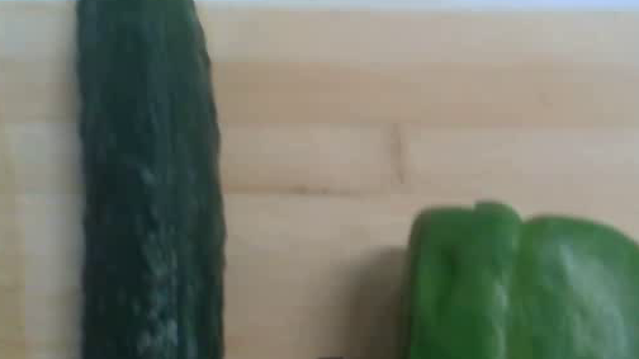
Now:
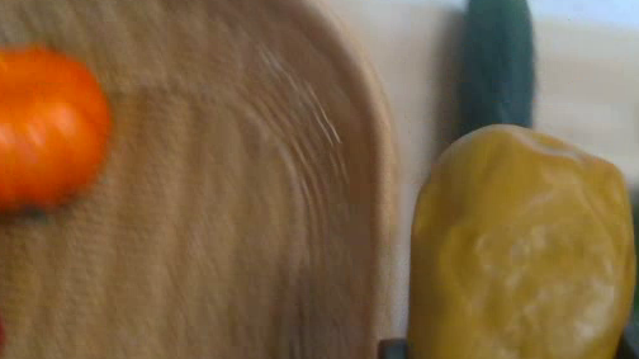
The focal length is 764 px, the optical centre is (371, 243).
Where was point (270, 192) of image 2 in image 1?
out of view
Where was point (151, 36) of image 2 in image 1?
out of view
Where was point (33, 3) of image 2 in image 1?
out of view
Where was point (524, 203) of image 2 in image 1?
out of view
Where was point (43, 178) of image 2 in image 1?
out of view
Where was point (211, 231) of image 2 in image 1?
out of view
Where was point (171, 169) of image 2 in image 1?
out of view
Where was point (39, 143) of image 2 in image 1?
out of view
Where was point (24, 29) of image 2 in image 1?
out of view
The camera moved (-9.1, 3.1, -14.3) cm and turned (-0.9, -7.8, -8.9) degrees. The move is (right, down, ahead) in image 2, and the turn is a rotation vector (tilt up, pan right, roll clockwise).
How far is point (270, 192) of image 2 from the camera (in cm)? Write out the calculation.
Same point in image 1: out of view, so can't triangulate
Depth by eye ≈ 37.9 cm
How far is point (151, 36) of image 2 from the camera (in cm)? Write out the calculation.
Same point in image 1: out of view, so can't triangulate
Depth by eye ≈ 38.6 cm
